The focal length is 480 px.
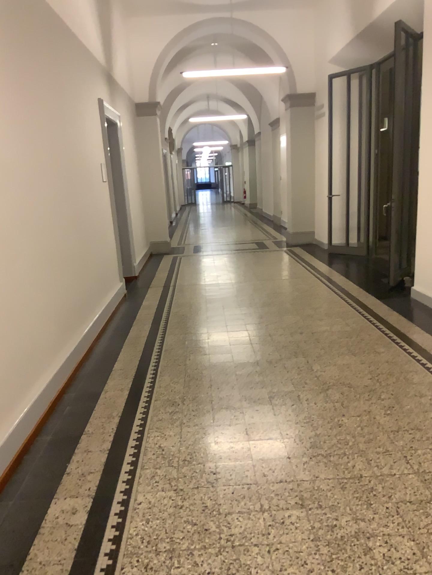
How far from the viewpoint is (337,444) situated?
8.71 ft

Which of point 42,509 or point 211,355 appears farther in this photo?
point 211,355

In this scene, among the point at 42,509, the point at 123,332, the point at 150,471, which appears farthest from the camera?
the point at 123,332

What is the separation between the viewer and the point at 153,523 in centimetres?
213

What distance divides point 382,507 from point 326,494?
10.0 inches

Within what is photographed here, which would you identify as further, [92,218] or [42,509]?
[92,218]

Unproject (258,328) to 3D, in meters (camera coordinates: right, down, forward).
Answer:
(0.43, 0.47, 4.73)

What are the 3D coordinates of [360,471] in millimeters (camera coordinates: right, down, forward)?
(734, 966, 2408)

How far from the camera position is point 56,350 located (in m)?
3.56

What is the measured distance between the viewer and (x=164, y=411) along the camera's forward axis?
316cm

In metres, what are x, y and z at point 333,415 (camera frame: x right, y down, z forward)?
(0.74, 0.84, 2.98)

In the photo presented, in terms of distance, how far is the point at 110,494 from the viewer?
2.34 m

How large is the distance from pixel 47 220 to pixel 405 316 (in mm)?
3480

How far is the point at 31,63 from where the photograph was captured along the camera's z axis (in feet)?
11.3

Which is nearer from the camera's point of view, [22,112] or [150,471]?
[150,471]

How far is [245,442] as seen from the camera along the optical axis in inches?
108

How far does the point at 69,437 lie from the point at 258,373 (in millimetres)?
1481

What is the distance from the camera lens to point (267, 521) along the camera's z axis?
211cm

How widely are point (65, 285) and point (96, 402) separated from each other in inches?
41.7

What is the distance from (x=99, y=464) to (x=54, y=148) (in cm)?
249

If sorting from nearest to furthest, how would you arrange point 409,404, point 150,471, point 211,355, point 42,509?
point 42,509
point 150,471
point 409,404
point 211,355

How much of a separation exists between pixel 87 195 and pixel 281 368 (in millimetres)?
2646

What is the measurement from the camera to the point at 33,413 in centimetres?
290
